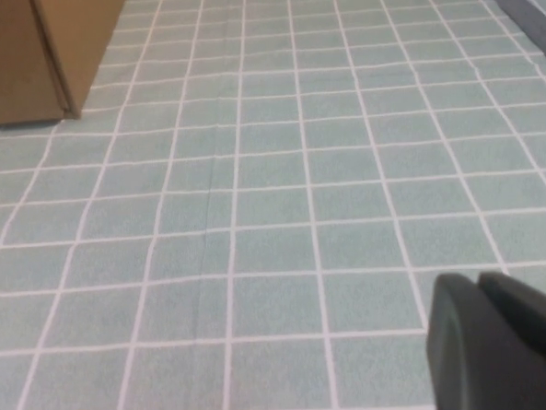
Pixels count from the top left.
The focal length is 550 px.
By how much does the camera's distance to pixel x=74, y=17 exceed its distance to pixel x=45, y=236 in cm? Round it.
approximately 11 cm
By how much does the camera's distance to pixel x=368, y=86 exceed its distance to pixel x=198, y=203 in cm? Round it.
approximately 11 cm
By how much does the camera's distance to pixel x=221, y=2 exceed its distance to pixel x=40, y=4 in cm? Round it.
approximately 25 cm
